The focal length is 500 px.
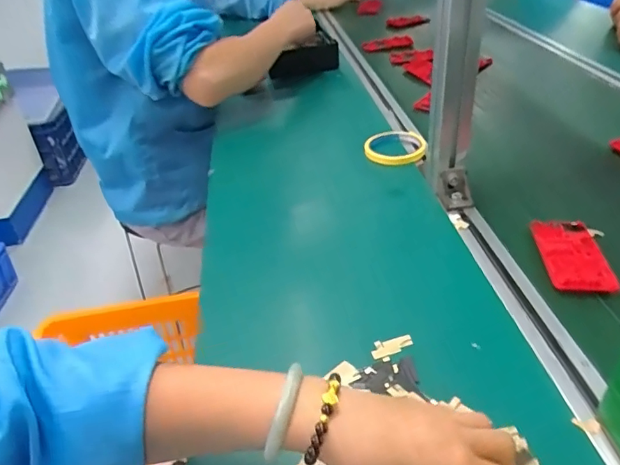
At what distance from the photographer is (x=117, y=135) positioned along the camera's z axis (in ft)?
3.16

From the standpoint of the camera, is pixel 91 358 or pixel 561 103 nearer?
pixel 91 358

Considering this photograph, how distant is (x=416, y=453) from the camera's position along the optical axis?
0.29 meters

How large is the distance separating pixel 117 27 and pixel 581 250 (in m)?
0.82

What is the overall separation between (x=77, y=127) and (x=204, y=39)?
35.1cm

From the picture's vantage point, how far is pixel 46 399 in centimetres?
29.8

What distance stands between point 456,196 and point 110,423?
471 millimetres

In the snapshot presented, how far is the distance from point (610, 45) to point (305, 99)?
67.7 centimetres

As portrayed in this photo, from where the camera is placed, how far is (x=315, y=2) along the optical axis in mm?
1468

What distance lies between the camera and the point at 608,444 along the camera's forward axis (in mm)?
362

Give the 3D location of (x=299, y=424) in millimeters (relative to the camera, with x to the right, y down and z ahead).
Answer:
(-6, 109, 284)

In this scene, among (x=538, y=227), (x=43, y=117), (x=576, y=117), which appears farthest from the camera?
(x=43, y=117)

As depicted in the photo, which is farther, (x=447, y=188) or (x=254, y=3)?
(x=254, y=3)

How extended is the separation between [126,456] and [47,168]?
223.1 cm

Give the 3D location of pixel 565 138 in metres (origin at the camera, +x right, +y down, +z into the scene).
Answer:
(0.743, -0.272, 1.433)

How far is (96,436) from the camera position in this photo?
300 mm

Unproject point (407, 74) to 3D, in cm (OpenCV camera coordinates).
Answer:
(19.9, -32.1, 100.6)

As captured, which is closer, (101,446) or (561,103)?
(101,446)

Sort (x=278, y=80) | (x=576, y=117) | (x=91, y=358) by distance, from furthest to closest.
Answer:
(x=576, y=117), (x=278, y=80), (x=91, y=358)

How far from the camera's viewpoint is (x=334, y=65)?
1.05m

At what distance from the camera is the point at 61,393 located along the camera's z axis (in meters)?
0.30

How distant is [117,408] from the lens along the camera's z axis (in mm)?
303

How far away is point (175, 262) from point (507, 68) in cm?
105.1
